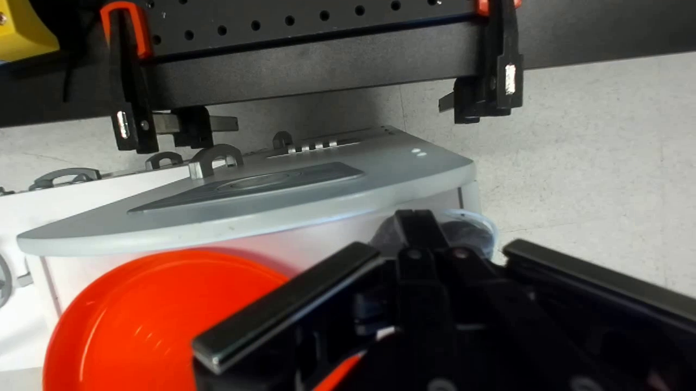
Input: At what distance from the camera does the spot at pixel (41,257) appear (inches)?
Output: 9.1
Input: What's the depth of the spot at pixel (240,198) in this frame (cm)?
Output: 20.1
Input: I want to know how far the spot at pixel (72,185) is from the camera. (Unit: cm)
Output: 62.9
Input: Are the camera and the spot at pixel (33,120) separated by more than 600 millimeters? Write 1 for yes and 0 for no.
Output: 0
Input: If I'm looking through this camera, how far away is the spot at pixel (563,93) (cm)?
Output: 94.5
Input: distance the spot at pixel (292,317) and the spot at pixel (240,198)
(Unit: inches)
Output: 4.6
